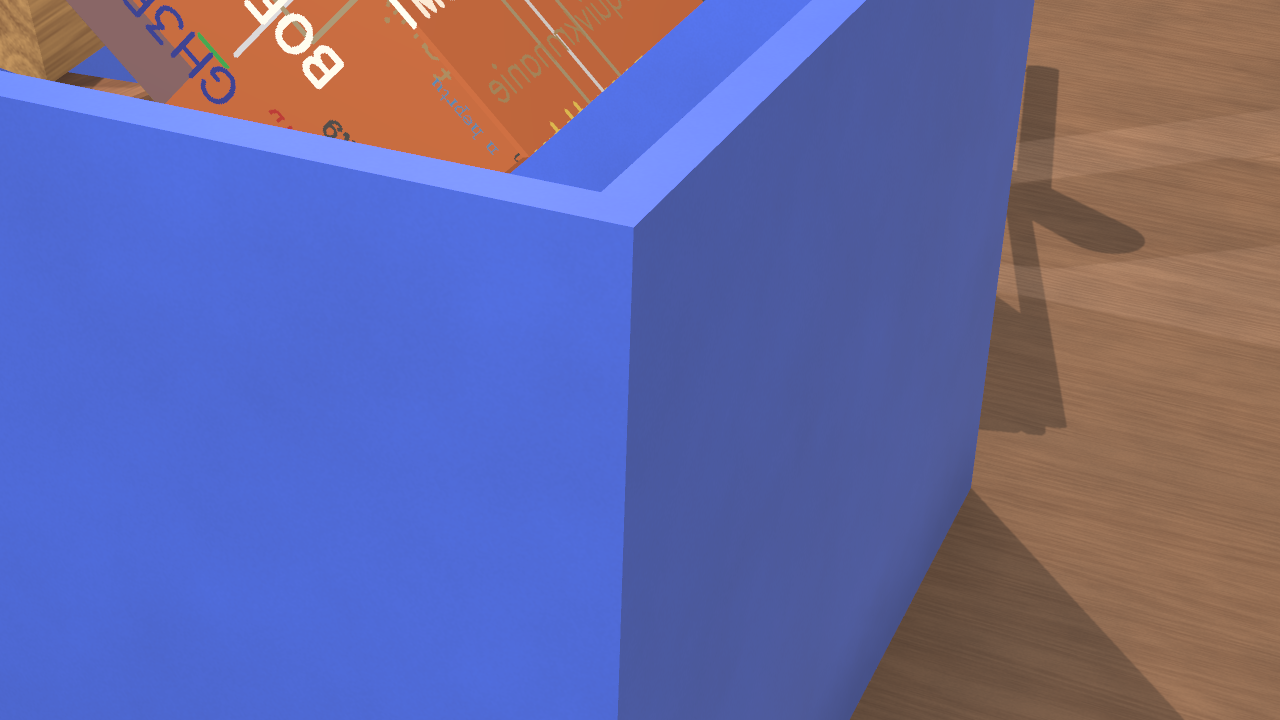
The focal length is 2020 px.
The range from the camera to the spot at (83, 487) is 39 centimetres.
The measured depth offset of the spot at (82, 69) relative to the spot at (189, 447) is 35 centimetres.
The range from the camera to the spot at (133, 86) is 62 centimetres.
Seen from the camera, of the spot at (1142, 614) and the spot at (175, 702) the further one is the spot at (1142, 614).
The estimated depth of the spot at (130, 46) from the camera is 42 centimetres.
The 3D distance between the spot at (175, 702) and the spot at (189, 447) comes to 6 centimetres.
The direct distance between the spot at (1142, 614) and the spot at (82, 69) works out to 41 centimetres.
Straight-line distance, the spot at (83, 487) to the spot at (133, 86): 26 centimetres.
